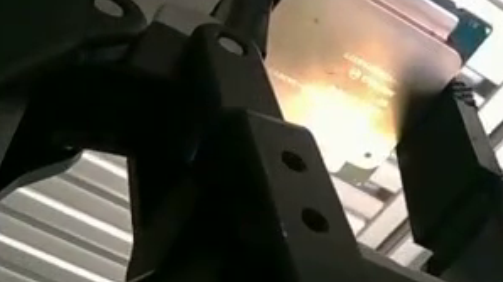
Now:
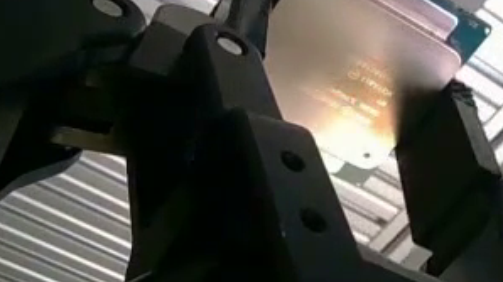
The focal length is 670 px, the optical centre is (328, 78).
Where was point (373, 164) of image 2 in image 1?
moved
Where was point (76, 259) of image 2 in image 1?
out of view
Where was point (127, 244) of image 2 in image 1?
out of view
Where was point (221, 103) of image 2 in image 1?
on the gripper
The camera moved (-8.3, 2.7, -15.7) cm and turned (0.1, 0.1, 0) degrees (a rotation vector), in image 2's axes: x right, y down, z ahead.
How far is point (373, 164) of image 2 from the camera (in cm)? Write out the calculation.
Same point in image 1: it moved, so can't triangulate
Depth by eye ≈ 15.7 cm
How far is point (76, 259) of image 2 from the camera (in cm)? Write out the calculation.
Same point in image 1: out of view, so can't triangulate
Depth by eye ≈ 57.7 cm
